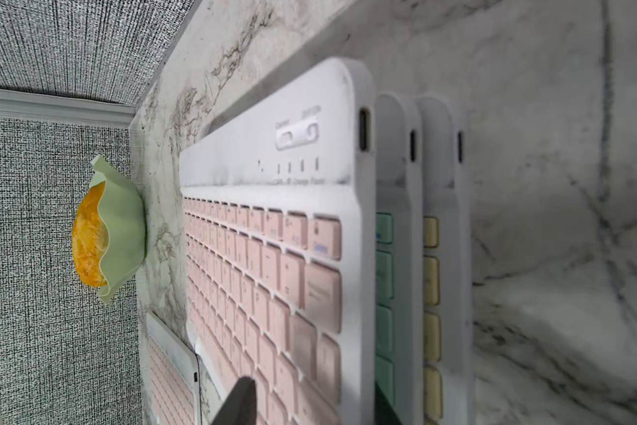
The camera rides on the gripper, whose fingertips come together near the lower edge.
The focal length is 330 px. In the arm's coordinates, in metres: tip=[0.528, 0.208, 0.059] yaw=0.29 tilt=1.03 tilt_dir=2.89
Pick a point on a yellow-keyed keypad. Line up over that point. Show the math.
Yellow-keyed keypad: pixel (431, 319)
Where the gripper would land: (308, 400)
Error right in the image ≈ 0.014 m
Error up in the image ≈ 0.019 m
Image right, in the arm's axes = (cos(yaw), sin(yaw)) = (cos(0.29), sin(0.29)) = (0.958, 0.286)
Image up, in the arm's axes = (-sin(yaw), cos(yaw)) = (-0.286, 0.958)
Move = error right × image right + error up × image up = 0.014 × (0.958, 0.286) + 0.019 × (-0.286, 0.958) = (0.008, 0.022) m
New position = tip + move = (0.528, 0.208) + (0.008, 0.022) = (0.536, 0.230) m
Distance to move = √(0.008² + 0.022²) = 0.023 m
Already lined up (within 0.02 m)? 0.023 ≥ 0.02, so no
